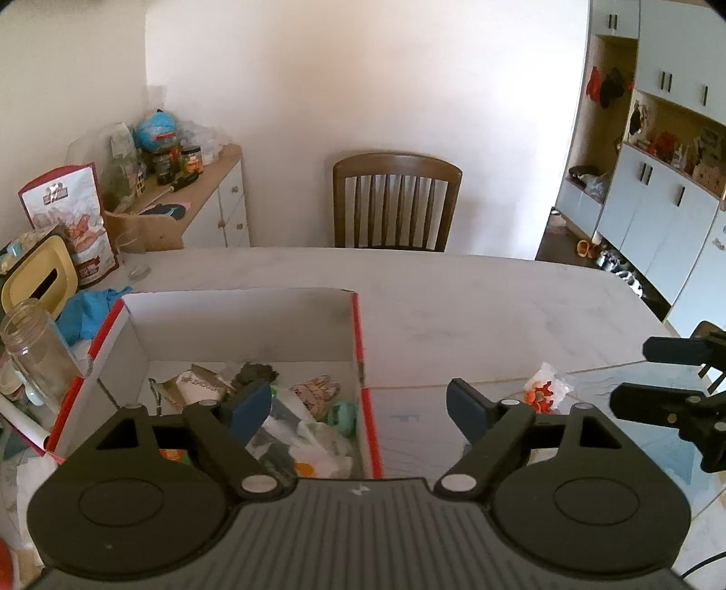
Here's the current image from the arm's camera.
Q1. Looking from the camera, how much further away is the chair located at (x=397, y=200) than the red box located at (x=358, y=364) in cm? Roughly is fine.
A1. 88 cm.

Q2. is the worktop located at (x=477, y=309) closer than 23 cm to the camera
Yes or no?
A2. No.

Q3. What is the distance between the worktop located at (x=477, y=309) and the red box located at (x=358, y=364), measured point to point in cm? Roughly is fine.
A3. 29 cm.

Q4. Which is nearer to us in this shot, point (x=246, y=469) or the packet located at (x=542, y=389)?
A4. Point (x=246, y=469).

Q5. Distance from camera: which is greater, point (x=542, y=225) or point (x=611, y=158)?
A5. Point (x=611, y=158).

